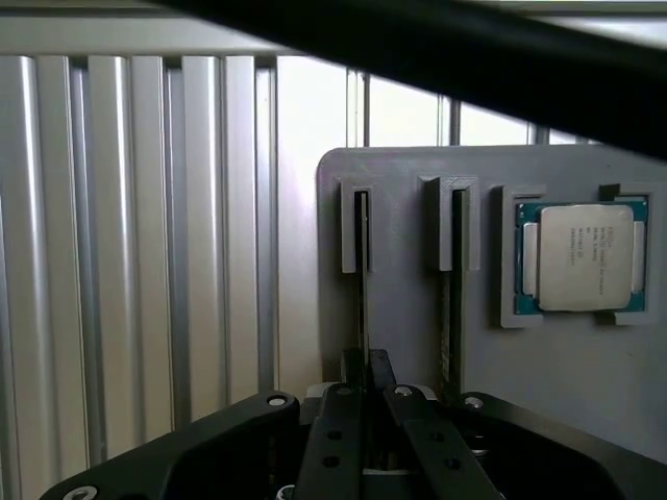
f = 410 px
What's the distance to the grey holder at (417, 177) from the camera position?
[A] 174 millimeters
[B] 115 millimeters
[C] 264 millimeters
[A] 174 millimeters
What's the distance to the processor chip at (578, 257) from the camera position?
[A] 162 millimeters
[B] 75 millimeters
[A] 162 millimeters
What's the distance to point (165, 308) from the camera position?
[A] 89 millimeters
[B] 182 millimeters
[B] 182 millimeters
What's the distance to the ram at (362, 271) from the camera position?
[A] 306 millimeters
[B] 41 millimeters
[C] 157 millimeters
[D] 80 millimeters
[C] 157 millimeters
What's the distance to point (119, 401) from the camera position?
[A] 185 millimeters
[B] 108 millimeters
[A] 185 millimeters
